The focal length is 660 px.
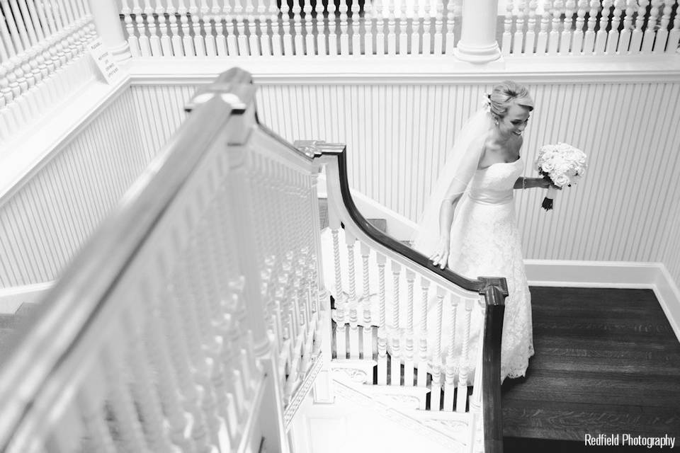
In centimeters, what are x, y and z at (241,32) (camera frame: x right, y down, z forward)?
(-88, -173, 584)

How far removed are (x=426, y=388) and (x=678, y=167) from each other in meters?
3.24

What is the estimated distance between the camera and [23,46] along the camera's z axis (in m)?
4.94

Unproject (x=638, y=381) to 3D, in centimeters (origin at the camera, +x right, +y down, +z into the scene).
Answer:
(229, 119, 505)

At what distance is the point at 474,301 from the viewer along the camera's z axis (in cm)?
393

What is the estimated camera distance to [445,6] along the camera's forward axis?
19.7 feet

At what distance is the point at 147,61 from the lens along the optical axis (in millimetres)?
5914

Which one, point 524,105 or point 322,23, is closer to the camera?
point 524,105

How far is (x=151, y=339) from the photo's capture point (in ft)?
4.59

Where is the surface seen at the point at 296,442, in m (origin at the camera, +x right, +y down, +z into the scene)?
(-0.26, 1.30, 3.94)

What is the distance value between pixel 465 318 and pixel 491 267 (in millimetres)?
744

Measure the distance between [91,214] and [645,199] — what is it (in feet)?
15.9

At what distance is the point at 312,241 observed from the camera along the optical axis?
10.6ft

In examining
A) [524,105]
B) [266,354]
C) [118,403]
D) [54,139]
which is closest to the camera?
[118,403]

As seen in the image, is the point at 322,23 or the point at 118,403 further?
the point at 322,23

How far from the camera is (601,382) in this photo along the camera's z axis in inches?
198

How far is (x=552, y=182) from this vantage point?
179 inches

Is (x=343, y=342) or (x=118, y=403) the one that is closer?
(x=118, y=403)

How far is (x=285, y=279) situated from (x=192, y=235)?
1.05 meters

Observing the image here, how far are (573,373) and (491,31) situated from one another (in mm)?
2824

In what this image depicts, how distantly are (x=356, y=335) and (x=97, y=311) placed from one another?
301 cm

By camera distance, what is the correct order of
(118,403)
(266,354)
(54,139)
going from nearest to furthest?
1. (118,403)
2. (266,354)
3. (54,139)

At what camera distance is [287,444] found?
2.73 meters
